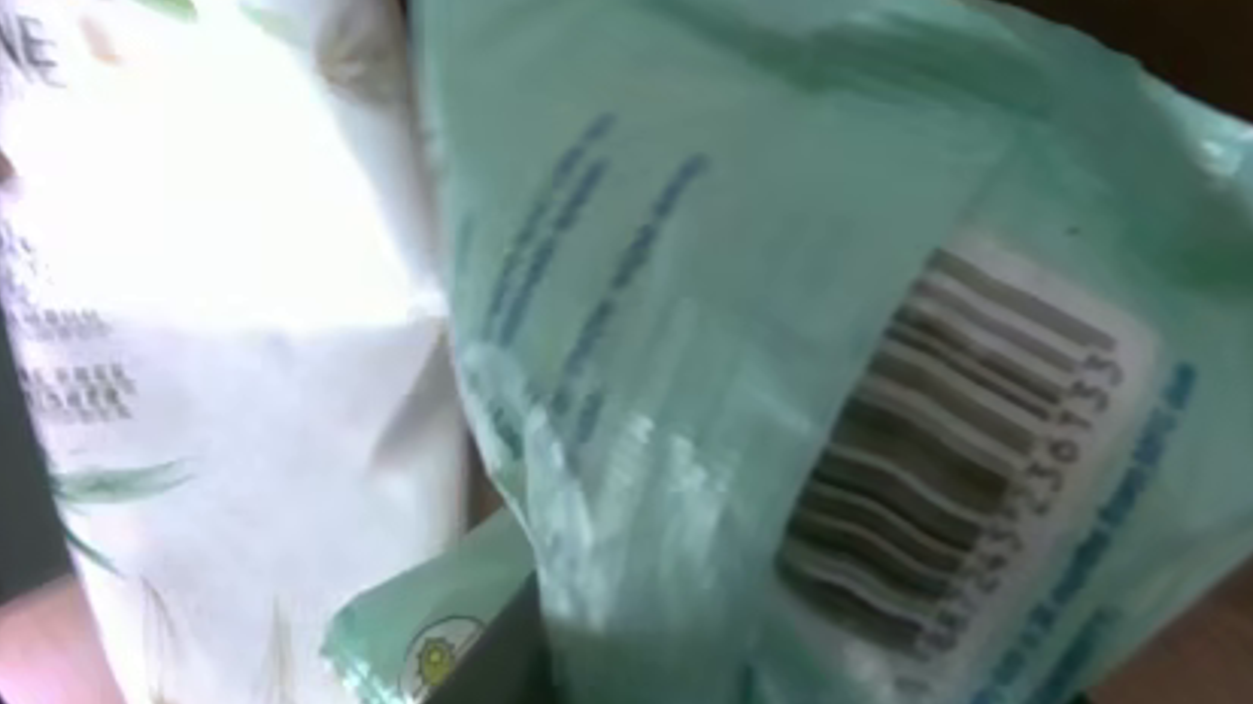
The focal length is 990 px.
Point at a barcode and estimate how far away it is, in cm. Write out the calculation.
Position in the image: (978, 411)
Endpoints: (859, 635), (1055, 279)
Span in pixels = sqrt((1055 - 859)^2 + (635 - 279)^2) = 406 px
True span ≈ 2.8 cm
Depth = focal length * true span / span in pixels = 990 * 2.8 / 406 = 6.8 cm
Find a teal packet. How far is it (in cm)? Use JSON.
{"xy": [938, 332], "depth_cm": 6.3}
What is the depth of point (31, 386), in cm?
13.5
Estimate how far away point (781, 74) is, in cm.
7.0
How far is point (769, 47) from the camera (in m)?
0.07
